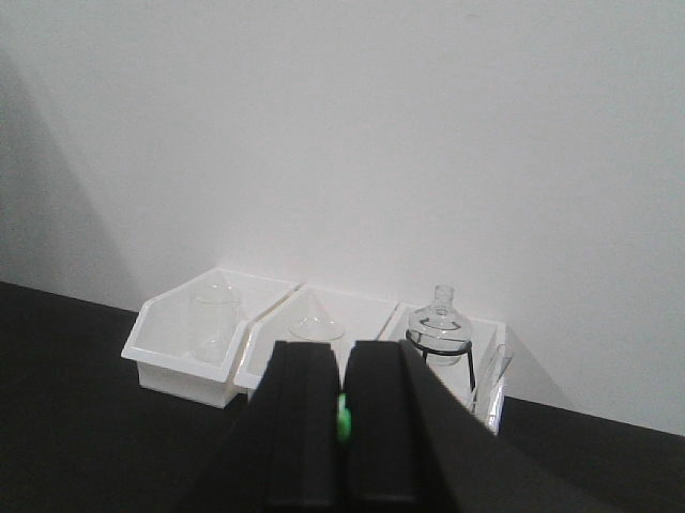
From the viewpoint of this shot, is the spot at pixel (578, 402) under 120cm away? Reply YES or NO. YES
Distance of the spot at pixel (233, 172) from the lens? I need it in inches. 33.4in
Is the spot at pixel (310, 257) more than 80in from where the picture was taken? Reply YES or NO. NO
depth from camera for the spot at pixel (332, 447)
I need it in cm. 8.4cm
